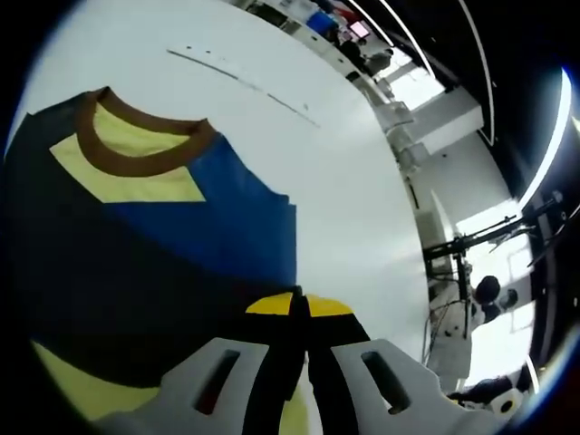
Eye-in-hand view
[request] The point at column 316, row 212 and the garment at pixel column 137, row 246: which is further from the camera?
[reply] From the camera's viewpoint, the farther of the point at column 316, row 212 and the garment at pixel column 137, row 246 is the point at column 316, row 212.
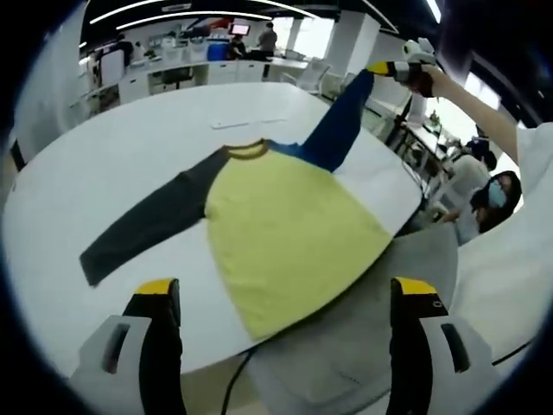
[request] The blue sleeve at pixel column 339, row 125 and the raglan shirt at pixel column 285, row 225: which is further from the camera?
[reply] From the camera's viewpoint, the farther of the blue sleeve at pixel column 339, row 125 and the raglan shirt at pixel column 285, row 225 is the blue sleeve.
